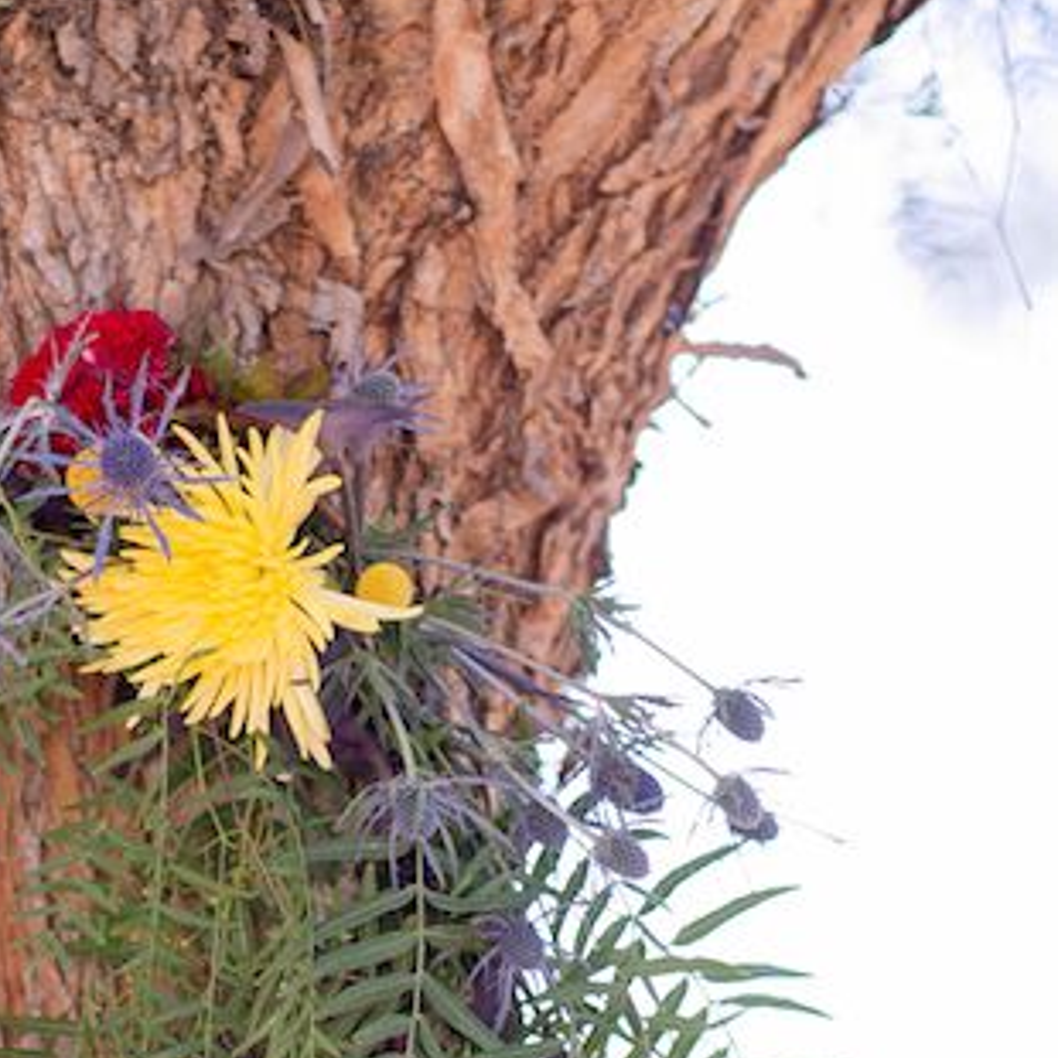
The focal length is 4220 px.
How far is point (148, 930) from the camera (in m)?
1.518
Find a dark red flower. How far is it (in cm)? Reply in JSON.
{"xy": [107, 370], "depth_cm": 153.7}
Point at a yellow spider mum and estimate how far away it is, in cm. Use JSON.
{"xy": [233, 592], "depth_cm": 145.4}
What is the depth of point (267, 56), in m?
1.636
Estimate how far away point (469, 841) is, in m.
1.525
